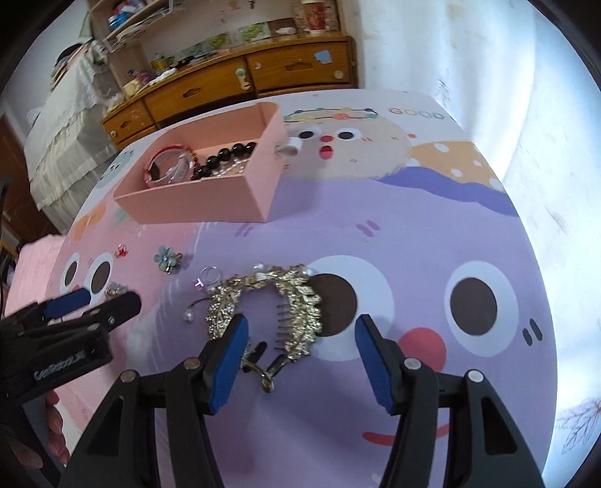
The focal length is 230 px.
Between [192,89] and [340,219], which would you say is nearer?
[340,219]

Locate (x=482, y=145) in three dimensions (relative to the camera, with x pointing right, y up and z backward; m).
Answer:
(0.216, 0.135, -0.186)

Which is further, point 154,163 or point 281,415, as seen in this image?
point 154,163

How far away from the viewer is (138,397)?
0.170ft

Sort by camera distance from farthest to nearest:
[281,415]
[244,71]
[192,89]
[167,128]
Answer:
[192,89] → [244,71] → [167,128] → [281,415]

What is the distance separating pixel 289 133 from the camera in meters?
0.24

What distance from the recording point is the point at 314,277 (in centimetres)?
14.8

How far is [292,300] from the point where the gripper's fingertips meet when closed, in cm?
1.5

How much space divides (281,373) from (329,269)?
72 mm

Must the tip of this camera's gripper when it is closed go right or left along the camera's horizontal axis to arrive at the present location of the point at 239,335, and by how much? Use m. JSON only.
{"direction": "left", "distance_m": 0.030}

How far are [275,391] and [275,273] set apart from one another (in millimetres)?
73

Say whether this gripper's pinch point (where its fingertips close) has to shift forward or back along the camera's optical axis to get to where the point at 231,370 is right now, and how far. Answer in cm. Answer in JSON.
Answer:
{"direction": "back", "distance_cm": 4.6}

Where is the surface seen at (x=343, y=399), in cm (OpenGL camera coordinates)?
(2.3, -7.7, -10.7)

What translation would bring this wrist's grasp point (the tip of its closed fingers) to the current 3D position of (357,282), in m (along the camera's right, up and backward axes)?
(0.034, 0.022, -0.012)

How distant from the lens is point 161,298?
0.16m

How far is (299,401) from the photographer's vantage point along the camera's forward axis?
0.11 m

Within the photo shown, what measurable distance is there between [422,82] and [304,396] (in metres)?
0.49

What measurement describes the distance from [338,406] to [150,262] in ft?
0.63

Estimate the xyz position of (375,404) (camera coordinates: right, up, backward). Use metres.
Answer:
(0.040, -0.080, -0.103)

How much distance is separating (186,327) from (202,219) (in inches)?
3.72

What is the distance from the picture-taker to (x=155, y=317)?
0.15 meters

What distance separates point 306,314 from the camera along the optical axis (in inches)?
5.14

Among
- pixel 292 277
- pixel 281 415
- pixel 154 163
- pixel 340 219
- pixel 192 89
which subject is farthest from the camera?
pixel 192 89

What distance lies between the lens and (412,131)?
0.22 meters

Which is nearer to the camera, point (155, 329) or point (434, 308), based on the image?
point (434, 308)

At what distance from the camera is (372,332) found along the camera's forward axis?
0.09 meters

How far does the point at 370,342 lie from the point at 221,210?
0.14m
